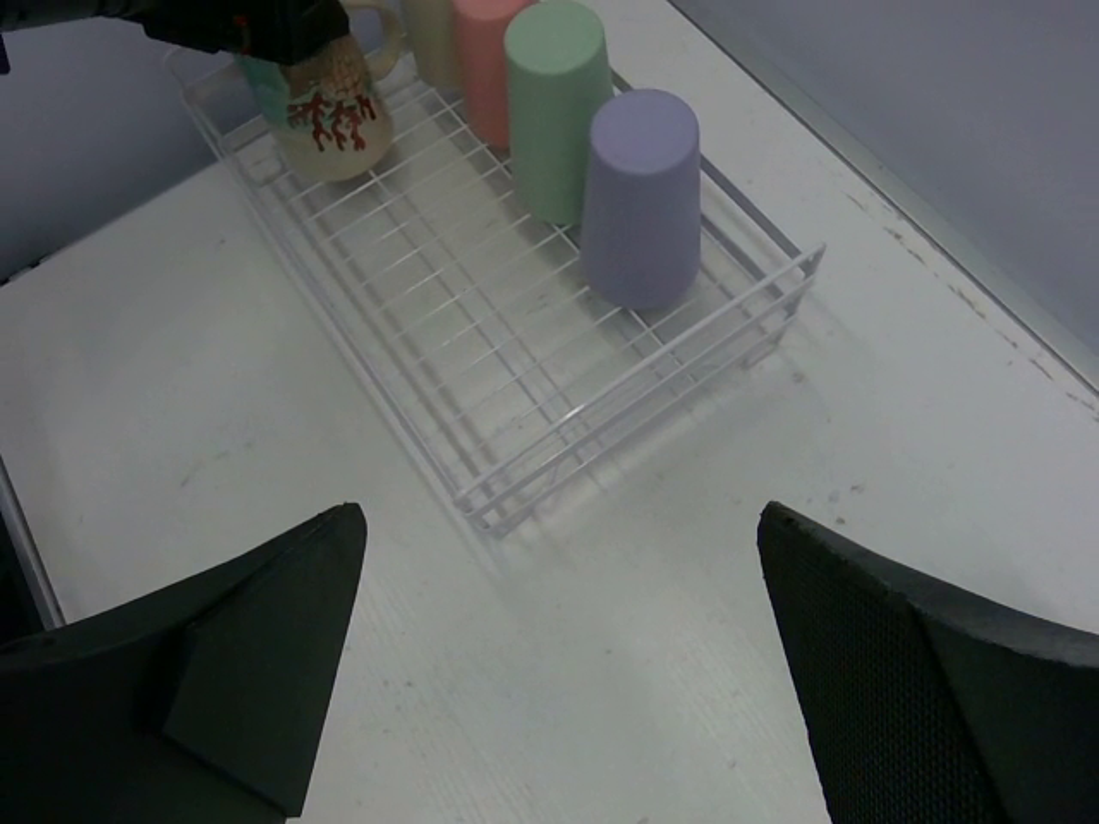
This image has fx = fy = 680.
<question>so where's the floral mug relative to the camera? x, y, z please, in mm, axes x right, y down, z forward.</question>
<answer>(-162, -221, 478)</answer>
